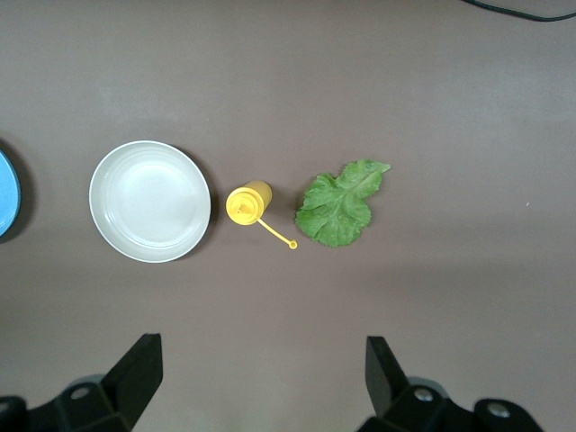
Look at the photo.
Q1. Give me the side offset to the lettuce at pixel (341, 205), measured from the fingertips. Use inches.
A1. Maybe 3.8 inches right.

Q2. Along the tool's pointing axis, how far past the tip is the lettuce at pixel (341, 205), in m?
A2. Still 0.409 meters.

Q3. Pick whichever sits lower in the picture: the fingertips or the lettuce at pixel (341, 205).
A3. In the picture, the fingertips appear lower than the lettuce at pixel (341, 205).

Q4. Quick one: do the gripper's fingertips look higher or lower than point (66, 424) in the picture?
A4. The gripper's fingertips are higher in the picture.

